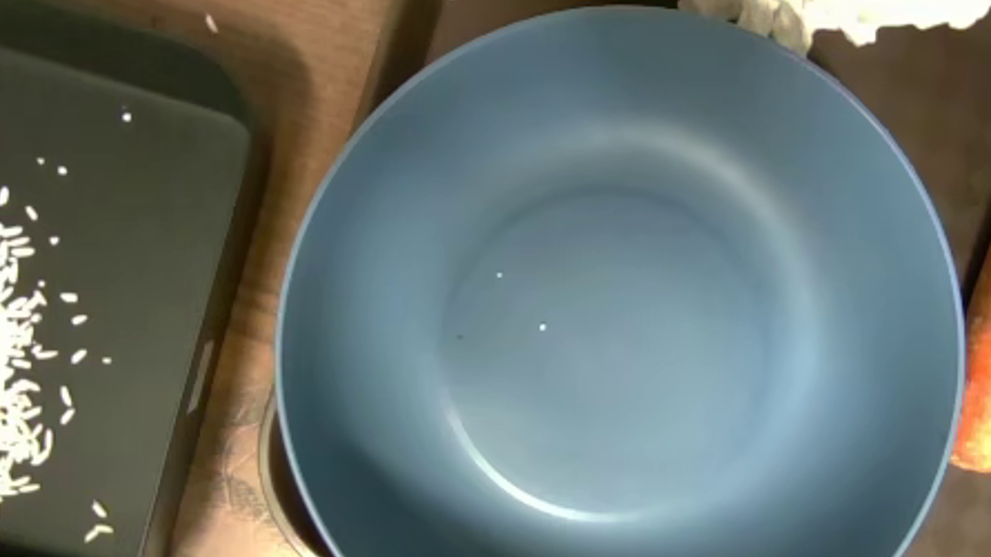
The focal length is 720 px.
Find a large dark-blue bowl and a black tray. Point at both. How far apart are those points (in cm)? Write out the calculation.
Large dark-blue bowl: at (621, 336), depth ≈ 25.2 cm
Black tray: at (147, 205), depth ≈ 23.6 cm
Gap in the image plane ≈ 16.3 cm
Depth gap = 25.2 - 23.6 = 1.6 cm
Distance = √(gap in the image plane² + depth gap²) = √(16.3² + 1.6²) = 16.4 cm
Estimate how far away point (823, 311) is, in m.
0.25
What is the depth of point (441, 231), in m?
0.23
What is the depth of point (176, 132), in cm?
23.6
